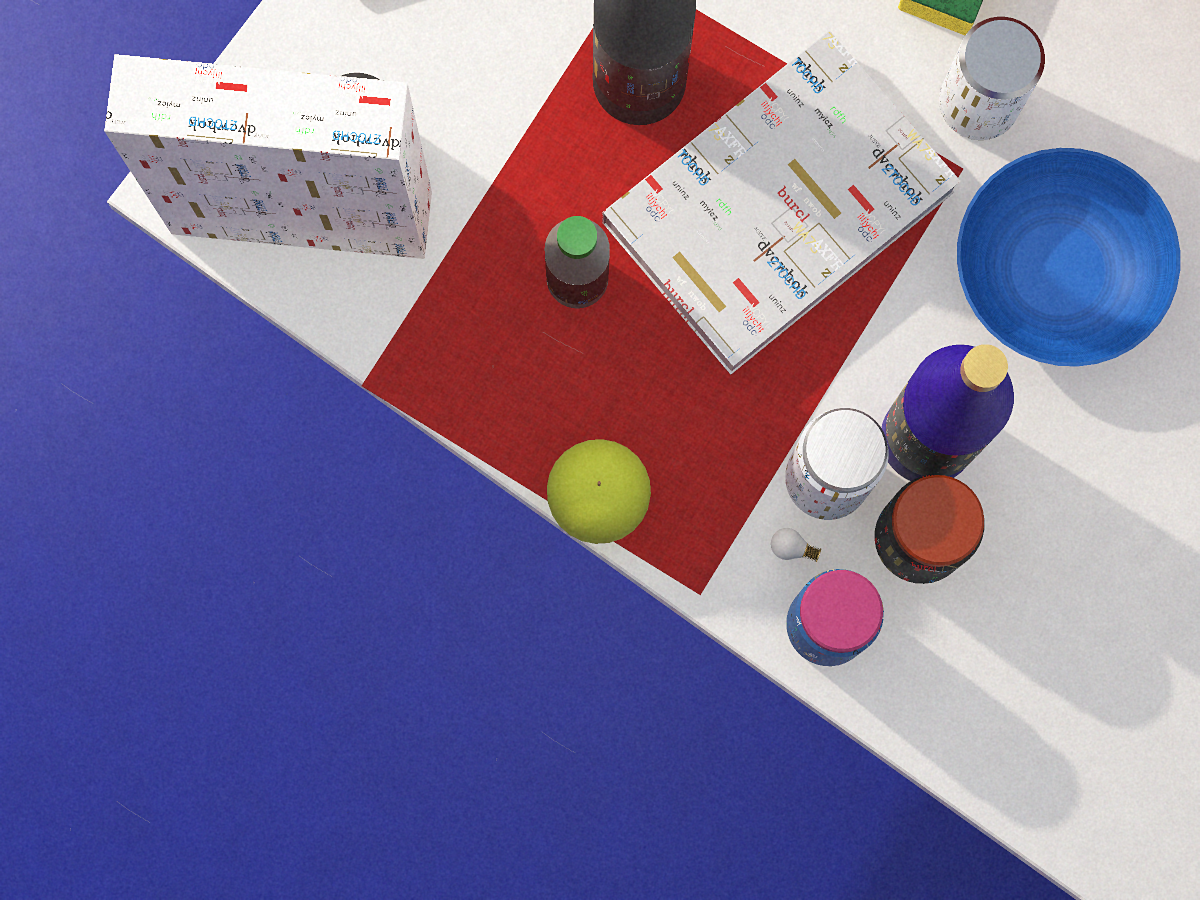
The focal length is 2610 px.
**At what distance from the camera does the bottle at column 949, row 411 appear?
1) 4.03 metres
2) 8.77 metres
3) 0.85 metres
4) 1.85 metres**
4)

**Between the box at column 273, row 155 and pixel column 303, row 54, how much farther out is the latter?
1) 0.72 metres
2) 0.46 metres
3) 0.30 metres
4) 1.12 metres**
3)

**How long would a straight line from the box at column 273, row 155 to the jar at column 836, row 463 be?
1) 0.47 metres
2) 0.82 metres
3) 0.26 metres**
1)

